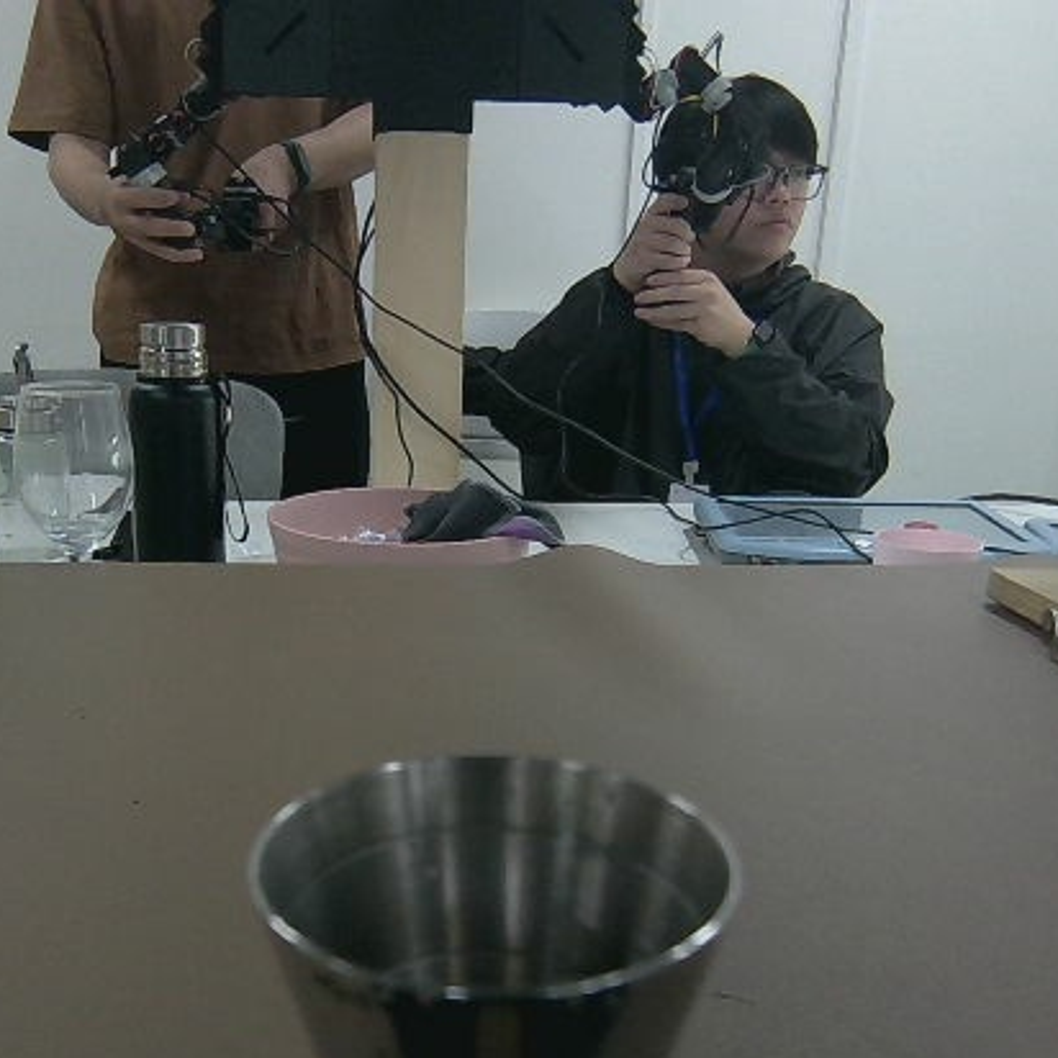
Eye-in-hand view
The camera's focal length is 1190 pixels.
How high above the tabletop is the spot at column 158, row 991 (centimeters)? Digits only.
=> 0.0
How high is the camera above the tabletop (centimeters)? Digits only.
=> 18.0
